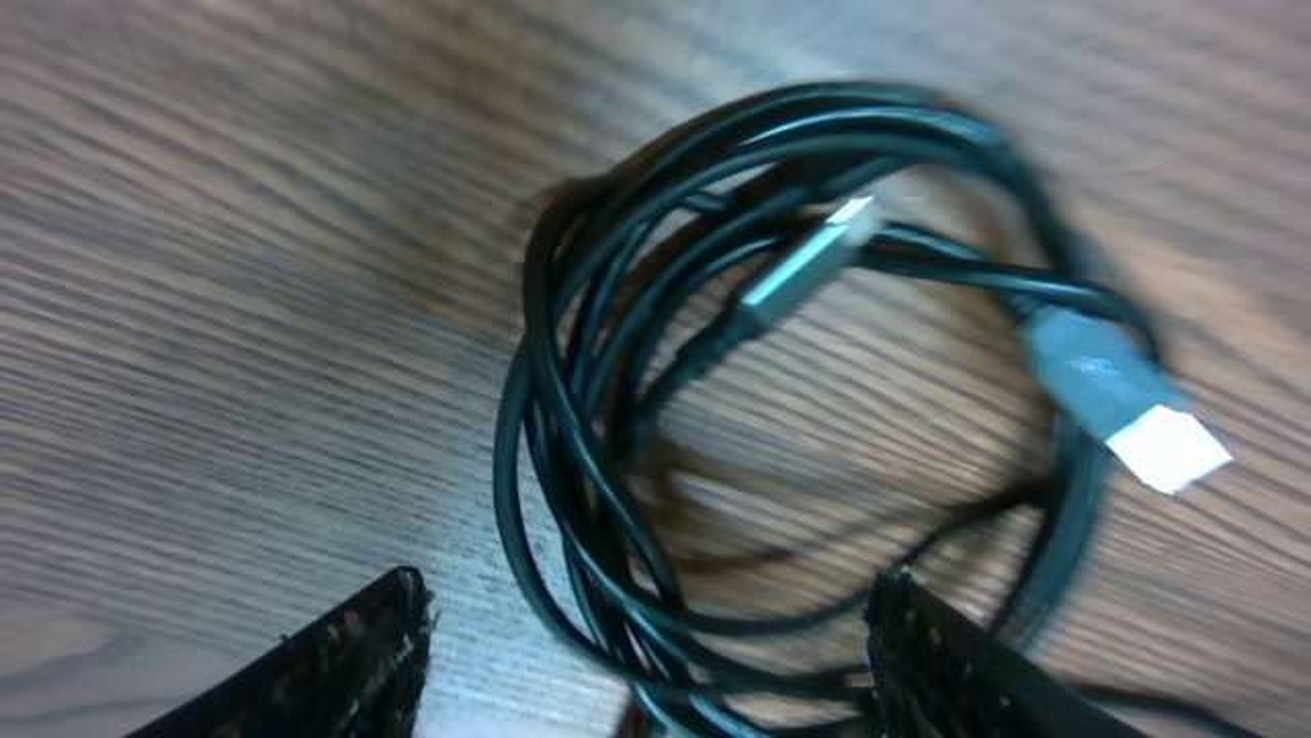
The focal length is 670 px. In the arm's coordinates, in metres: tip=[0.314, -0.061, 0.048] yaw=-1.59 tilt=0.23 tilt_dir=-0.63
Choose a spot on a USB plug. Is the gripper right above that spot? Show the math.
USB plug: pixel (1103, 382)
Where the gripper would land: (629, 500)
Gap right in the image ≈ 0.093 m
Gap up in the image ≈ 0.022 m
Image right, in the arm's axes = (cos(yaw), sin(yaw)) = (cos(-1.59), sin(-1.59)) = (-0.019, -1.000)
Image up, in the arm's axes = (-sin(yaw), cos(yaw)) = (1.000, -0.019)
Move = gap right × image right + gap up × image up = 0.093 × (-0.019, -1.000) + 0.022 × (1.000, -0.019) = (0.020, -0.093) m
New position = tip + move = (0.314, -0.061) + (0.020, -0.093) = (0.334, -0.154) m
Length of the move = √(0.020² + (-0.093)²) = 0.095 m
Lined up (within 0.02 m)? 0.095 ≥ 0.02, so no
